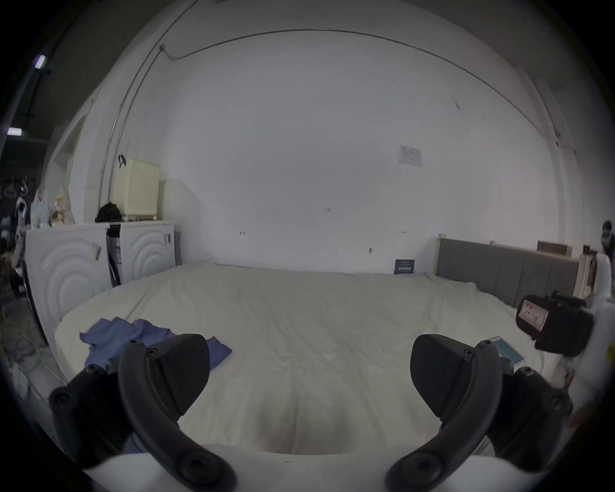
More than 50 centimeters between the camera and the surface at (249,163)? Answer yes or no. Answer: yes
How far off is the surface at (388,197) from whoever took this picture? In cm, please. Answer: 127.9 centimeters
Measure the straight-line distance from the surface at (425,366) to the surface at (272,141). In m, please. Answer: 1.527 meters
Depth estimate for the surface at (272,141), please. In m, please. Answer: 1.261 meters
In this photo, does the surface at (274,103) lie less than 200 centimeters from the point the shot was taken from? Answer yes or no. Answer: yes
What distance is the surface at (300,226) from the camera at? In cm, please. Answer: 132.7 centimeters
